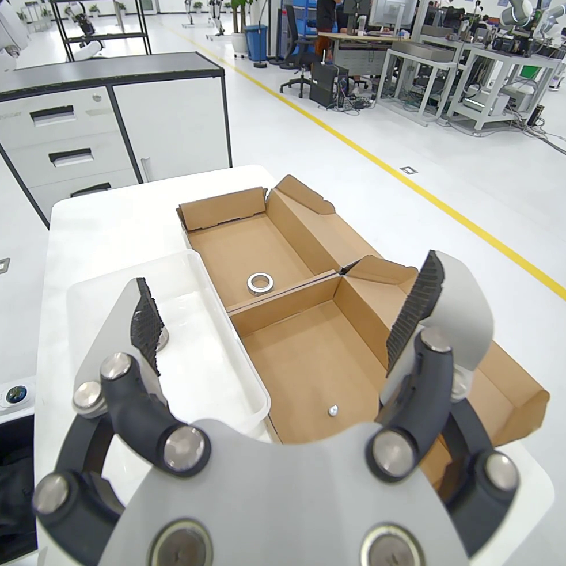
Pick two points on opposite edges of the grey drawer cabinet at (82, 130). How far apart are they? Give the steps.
Physical size ≈ 76.8 cm
Edge pixels: (1, 155), (224, 88)
Size in pixels = √((224 - 1)² + (155 - 88)²) = 233 px
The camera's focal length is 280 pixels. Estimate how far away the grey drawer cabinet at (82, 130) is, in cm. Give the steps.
Distance = focal length · physical size / size in pixels = 280 · 76.8 / 233 = 92.3 cm
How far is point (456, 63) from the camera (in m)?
3.033
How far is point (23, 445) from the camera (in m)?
0.620
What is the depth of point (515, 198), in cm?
217.2
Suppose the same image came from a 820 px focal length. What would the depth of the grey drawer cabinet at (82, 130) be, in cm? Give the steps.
Distance = focal length · physical size / size in pixels = 820 · 76.8 / 233 = 270.3 cm
